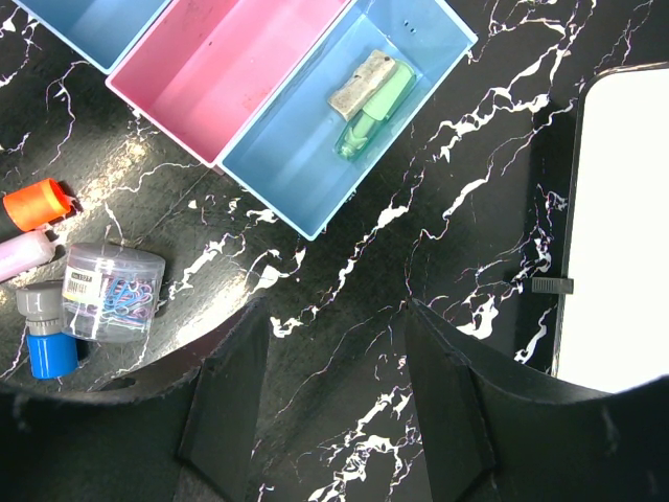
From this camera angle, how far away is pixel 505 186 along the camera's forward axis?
35.0 centimetres

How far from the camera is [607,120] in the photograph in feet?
1.03

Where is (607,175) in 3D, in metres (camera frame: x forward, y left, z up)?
(0.317, -0.210, 0.063)

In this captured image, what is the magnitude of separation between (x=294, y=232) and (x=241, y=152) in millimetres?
72

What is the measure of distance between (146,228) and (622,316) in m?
0.37

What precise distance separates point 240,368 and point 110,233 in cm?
24.7

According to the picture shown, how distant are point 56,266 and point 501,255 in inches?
13.91

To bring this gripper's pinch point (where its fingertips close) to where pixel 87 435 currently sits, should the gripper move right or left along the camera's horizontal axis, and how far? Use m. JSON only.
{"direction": "left", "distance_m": 0.028}

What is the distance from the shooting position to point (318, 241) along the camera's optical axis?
1.076ft

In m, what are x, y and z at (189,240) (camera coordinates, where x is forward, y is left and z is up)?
(0.312, 0.114, 0.012)

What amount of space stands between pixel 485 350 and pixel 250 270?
24.9cm

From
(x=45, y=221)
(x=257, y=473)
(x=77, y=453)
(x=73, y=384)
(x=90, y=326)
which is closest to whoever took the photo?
(x=77, y=453)

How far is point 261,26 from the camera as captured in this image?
0.30 m

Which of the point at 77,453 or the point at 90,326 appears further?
the point at 90,326

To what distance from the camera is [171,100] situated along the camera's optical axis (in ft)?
0.97

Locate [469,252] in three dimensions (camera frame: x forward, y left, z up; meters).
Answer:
(0.350, -0.112, 0.002)

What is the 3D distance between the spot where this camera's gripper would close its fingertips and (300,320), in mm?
187

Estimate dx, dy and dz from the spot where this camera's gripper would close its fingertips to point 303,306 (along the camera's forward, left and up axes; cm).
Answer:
(18.2, 2.6, -2.2)

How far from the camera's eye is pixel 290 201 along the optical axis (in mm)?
317

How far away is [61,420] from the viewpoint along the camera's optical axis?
44 millimetres

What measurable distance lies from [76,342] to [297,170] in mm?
212

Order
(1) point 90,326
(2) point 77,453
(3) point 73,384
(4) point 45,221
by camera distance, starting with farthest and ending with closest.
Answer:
(3) point 73,384 → (4) point 45,221 → (1) point 90,326 → (2) point 77,453

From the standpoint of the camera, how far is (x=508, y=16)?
1.104 feet

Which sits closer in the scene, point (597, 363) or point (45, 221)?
point (45, 221)

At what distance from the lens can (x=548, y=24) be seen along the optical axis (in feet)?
1.12

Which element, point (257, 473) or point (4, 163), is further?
point (257, 473)

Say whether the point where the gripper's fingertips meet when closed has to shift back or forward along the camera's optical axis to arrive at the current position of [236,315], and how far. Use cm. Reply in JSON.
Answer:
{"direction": "back", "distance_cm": 2.0}
